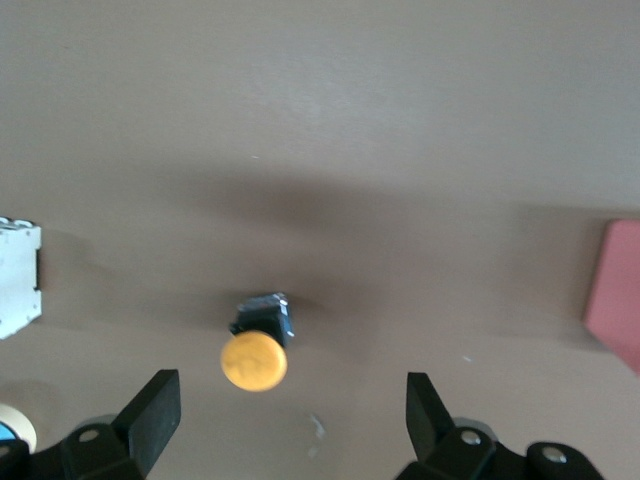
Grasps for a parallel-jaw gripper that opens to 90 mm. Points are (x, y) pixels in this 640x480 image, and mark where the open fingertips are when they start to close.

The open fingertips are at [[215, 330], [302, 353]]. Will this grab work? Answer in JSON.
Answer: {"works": true}

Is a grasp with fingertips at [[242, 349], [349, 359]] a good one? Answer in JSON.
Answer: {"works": false, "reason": "finger_hits_object"}

